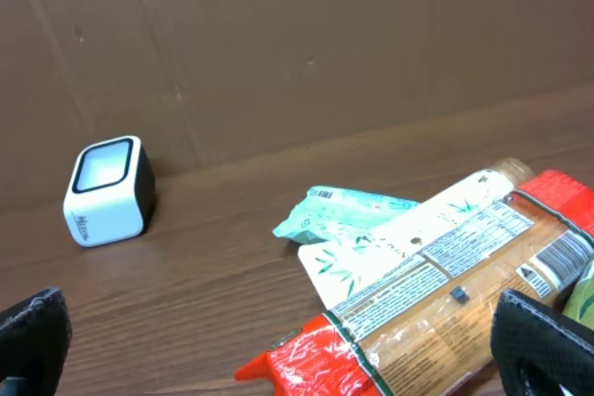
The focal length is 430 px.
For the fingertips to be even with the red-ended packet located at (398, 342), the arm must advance 4.3 in.
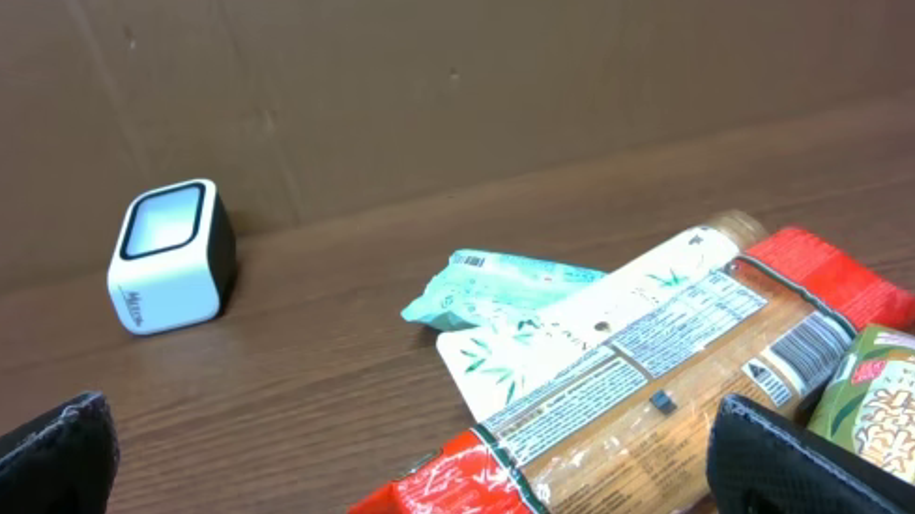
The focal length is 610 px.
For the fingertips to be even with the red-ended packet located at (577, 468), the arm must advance 4.3 in.
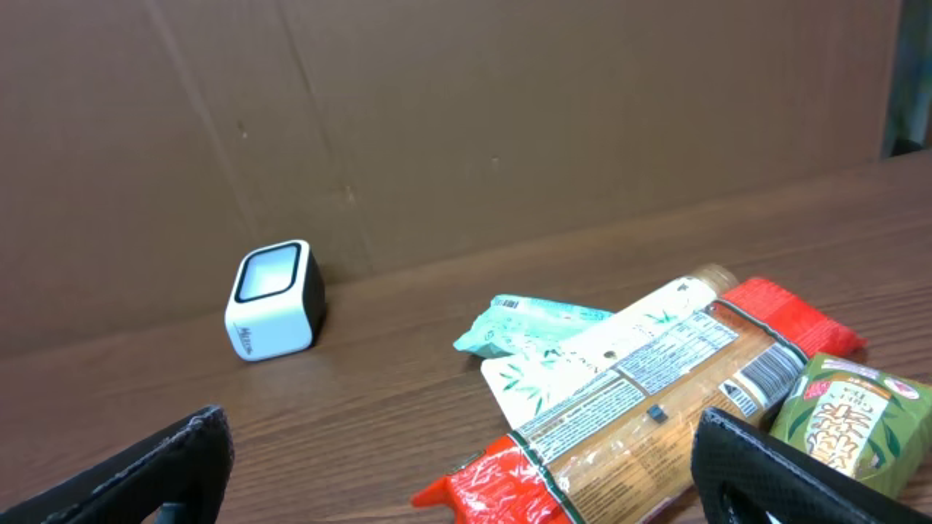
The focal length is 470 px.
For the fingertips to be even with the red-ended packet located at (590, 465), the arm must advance 4.3 in.
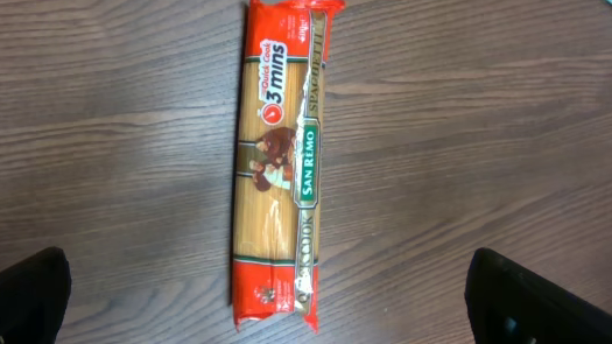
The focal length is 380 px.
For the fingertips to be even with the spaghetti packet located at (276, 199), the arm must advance 8.0 in.
